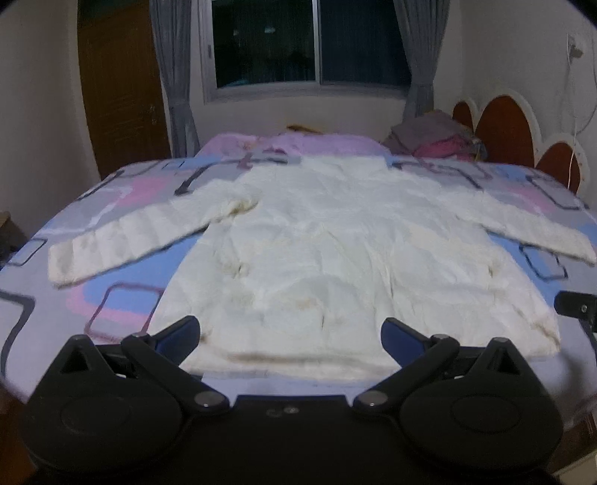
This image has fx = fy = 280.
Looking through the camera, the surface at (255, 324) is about 282 millimetres away.
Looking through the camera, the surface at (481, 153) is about 1426 millimetres away.
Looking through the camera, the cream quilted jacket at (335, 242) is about 403 millimetres away.
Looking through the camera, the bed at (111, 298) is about 348 millimetres away.
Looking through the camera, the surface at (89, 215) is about 558 millimetres away.
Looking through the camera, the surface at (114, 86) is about 1684 millimetres away.
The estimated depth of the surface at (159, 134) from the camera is 1954 millimetres.
